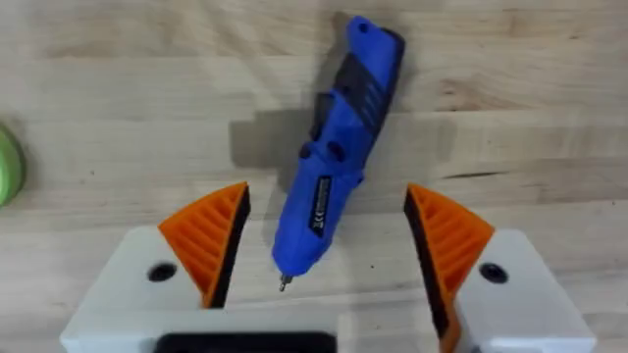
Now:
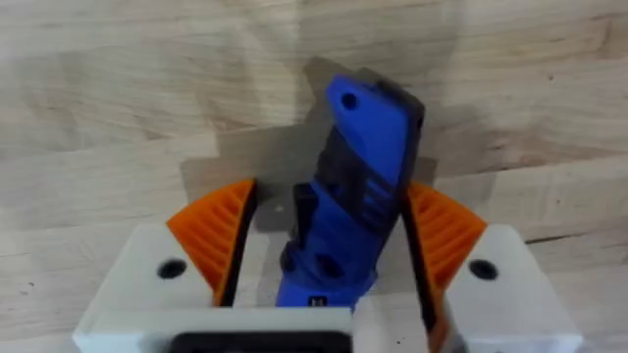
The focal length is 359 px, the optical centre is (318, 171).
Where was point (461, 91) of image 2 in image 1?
[426, 48]
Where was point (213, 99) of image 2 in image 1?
[268, 31]
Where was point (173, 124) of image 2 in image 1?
[238, 45]
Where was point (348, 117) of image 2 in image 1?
[361, 38]
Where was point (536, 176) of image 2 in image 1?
[474, 119]
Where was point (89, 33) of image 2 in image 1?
out of view
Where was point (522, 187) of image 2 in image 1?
[465, 126]
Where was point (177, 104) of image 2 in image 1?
[244, 31]
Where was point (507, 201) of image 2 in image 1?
[455, 136]
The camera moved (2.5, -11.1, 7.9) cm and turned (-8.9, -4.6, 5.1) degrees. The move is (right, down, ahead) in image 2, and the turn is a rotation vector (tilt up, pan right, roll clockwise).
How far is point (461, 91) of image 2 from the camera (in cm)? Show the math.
Same point in image 1: (426, 48)
Lens distortion: small
With the camera's turn undone = (426, 48) rotated by (8.9, 4.6, -5.1) degrees = (452, -35)
Shift in y = -35 - 91 = -126 px
Pixels from centre = -35 - 171 = -206 px
Depth = (focal length × move down - pixels from centre × move ahead) / shift = (359 × (-11.1) - (-206) × 7.9) / (-126) = (-3984.9 - (-1627.4)) / (-126) = -2357.5 / (-126) = 18.7 cm
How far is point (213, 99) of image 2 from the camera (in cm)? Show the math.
Same point in image 1: (268, 31)
Lens distortion: small
With the camera's turn undone = (268, 31) rotated by (8.9, 4.6, -5.1) degrees = (279, -32)
Shift in y = -32 - 99 = -131 px
Pixels from centre = -32 - 171 = -203 px
Depth = (focal length × move down - pixels from centre × move ahead) / shift = (359 × (-11.1) - (-203) × 7.9) / (-131) = (-3984.9 - (-1603.7)) / (-131) = -2381.2 / (-131) = 18.2 cm
